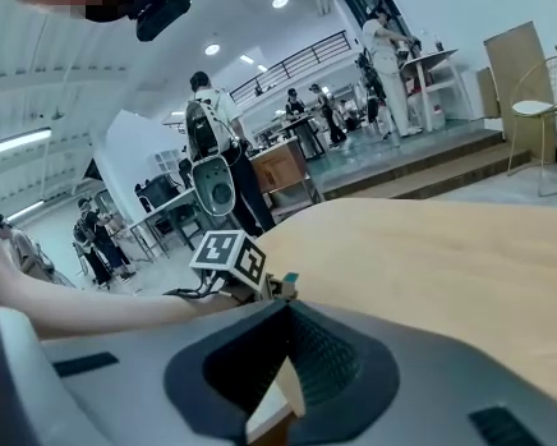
the spot at pixel (449, 151) depth value = 48 inches.
distance from camera to the spot at pixel (316, 244) = 20 inches.
camera-nearest of the spot at pixel (400, 229) and the spot at pixel (424, 239) = The spot at pixel (424, 239).
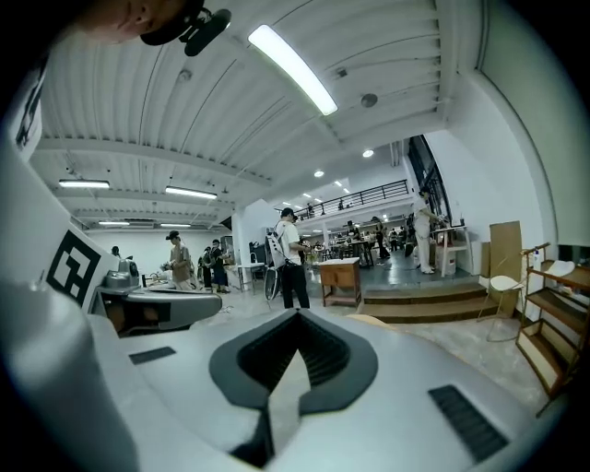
the spot at pixel (220, 291) depth value = 145 inches.
distance from camera to the spot at pixel (348, 273) = 78 inches.
camera-nearest of the spot at pixel (252, 202) and the spot at pixel (341, 129) = The spot at pixel (341, 129).
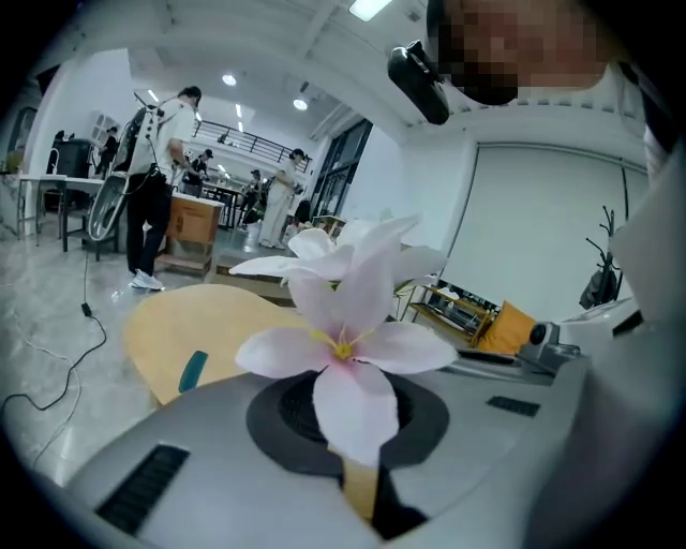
the spot at pixel (455, 288) depth value = 62 inches.
distance from camera to the spot at pixel (193, 217) = 43 inches.
camera-nearest of the spot at pixel (224, 233) and the spot at pixel (472, 231) = The spot at pixel (472, 231).
